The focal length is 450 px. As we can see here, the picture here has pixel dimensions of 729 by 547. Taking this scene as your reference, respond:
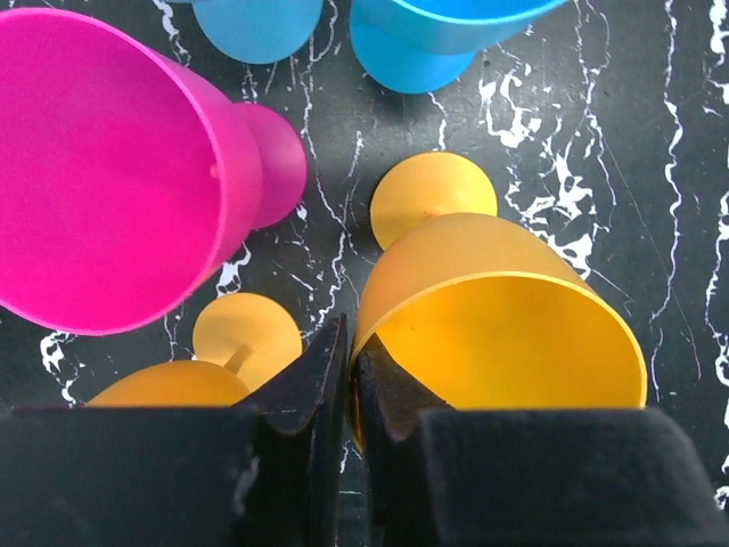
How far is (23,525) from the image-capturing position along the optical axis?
1.13 inches

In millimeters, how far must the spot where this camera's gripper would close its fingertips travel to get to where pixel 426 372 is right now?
44

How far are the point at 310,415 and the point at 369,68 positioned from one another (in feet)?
0.749

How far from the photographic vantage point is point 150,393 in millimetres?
155

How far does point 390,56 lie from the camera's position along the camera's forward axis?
25.1 centimetres

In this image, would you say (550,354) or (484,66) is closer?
(550,354)

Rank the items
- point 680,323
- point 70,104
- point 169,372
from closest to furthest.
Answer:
point 70,104 → point 169,372 → point 680,323

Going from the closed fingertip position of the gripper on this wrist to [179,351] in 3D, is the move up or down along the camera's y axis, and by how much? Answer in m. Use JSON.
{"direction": "down", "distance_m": 0.033}

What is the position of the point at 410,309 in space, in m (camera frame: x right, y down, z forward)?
(0.023, 0.014, 0.189)

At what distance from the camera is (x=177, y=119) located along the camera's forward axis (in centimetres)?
18.8

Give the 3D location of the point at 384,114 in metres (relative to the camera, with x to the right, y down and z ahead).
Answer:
(0.016, -0.095, 0.262)

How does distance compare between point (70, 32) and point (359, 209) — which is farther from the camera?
point (359, 209)

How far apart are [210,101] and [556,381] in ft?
0.446

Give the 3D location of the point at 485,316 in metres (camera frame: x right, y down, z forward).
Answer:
(0.052, 0.016, 0.181)

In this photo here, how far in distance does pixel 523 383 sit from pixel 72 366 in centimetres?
30.6

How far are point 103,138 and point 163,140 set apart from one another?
2.9cm

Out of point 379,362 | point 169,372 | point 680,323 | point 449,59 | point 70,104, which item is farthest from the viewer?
point 680,323

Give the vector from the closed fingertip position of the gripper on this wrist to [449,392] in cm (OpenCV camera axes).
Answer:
(3.8, 2.6, 2.3)

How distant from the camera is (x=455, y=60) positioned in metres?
0.251

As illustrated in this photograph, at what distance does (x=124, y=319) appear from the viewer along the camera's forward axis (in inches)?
5.00

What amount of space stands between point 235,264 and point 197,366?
0.117 meters

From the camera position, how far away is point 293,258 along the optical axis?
0.941ft

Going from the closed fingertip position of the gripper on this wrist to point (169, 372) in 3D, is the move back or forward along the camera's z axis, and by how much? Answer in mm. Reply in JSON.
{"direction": "forward", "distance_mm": 21}

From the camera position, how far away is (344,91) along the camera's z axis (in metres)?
0.260

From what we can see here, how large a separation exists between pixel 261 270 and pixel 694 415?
0.310 metres

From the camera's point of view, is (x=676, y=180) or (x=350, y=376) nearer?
(x=350, y=376)

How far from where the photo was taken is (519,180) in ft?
0.880
